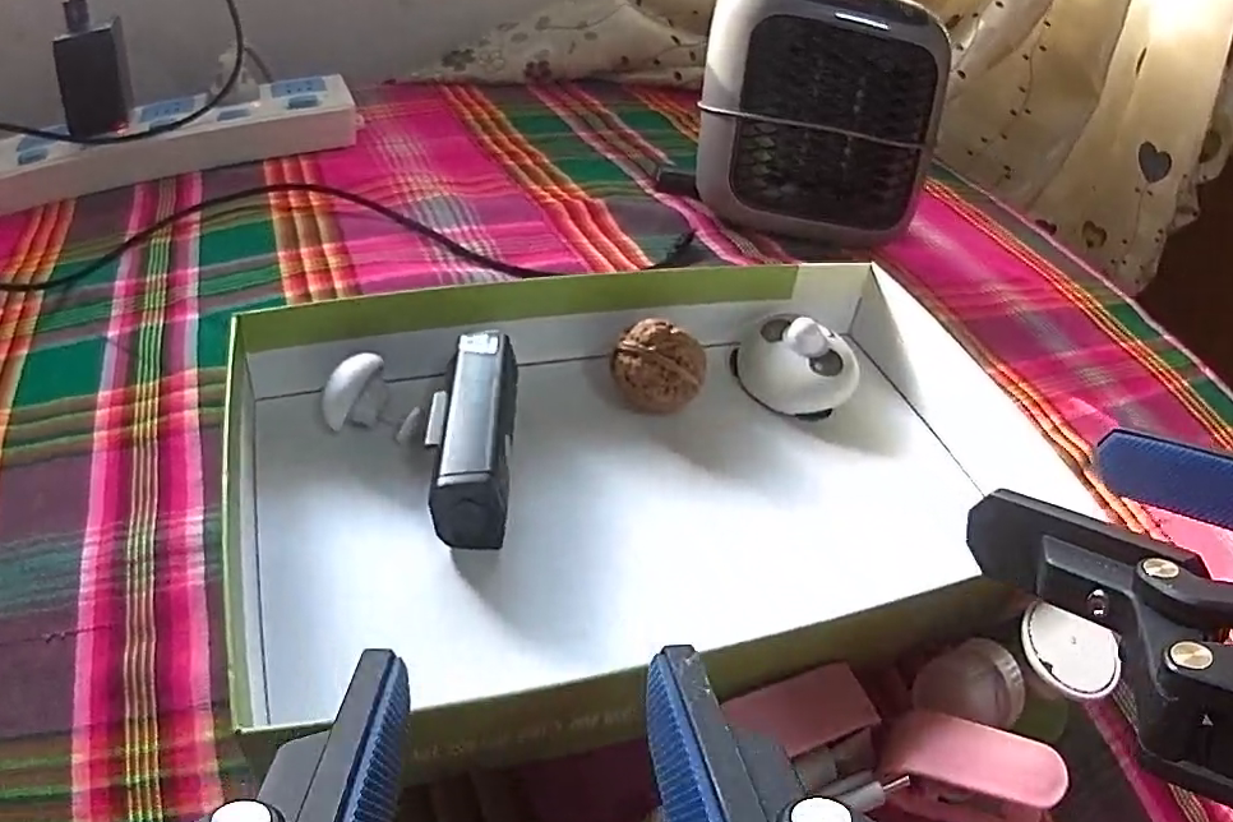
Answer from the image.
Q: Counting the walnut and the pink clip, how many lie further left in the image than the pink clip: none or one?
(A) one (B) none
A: A
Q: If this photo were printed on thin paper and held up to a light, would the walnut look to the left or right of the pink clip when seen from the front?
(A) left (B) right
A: A
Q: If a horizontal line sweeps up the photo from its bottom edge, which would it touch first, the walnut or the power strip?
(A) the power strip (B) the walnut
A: B
